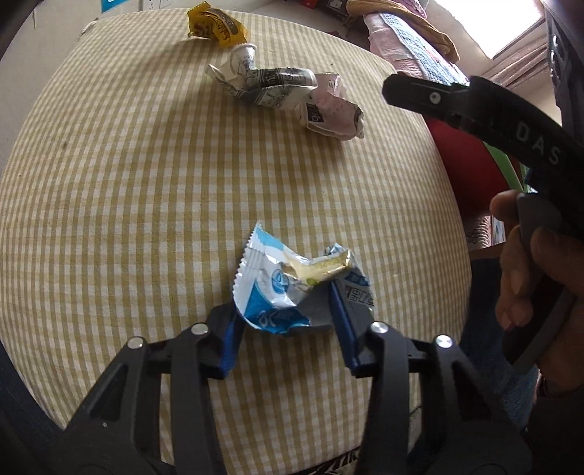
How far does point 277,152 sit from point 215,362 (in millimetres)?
142

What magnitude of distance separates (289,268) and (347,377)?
0.103 m

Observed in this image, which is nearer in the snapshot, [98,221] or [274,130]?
[98,221]

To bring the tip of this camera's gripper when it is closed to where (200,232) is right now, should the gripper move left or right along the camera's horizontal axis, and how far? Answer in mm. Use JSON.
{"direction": "left", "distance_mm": 53}

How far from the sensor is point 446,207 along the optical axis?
240mm

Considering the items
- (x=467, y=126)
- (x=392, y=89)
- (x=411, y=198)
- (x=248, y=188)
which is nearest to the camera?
(x=467, y=126)

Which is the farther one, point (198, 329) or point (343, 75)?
point (343, 75)

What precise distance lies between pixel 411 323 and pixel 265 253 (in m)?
0.156

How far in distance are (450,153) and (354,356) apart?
33.4 cm

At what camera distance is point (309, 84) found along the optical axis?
14.5 centimetres

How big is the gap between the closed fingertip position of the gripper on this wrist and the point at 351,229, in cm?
7.0

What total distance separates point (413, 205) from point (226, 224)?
18.4 cm

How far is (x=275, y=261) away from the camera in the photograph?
0.105m

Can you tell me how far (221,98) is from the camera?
0.514 ft

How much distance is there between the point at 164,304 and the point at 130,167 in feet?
0.296

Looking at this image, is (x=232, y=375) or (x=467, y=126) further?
(x=232, y=375)

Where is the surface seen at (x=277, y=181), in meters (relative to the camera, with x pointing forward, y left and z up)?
(0.154, 0.009, 0.033)

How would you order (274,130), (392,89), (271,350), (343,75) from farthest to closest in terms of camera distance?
1. (343,75)
2. (274,130)
3. (271,350)
4. (392,89)

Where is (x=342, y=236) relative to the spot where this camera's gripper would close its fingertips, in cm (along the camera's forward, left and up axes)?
(3.2, -3.9, 2.9)

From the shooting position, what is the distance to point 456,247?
0.229m

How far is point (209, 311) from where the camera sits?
0.377ft

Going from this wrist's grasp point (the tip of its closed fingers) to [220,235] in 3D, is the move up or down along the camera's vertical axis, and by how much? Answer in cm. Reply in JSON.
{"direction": "up", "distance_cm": 3.1}

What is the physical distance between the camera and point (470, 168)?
235 millimetres

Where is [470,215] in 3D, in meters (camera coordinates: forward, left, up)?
(0.293, -0.308, 0.024)

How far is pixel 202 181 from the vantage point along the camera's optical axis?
0.134 m

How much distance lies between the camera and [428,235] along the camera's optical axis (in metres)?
0.208

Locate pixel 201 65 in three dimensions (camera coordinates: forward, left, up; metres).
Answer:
(0.159, 0.084, 0.155)
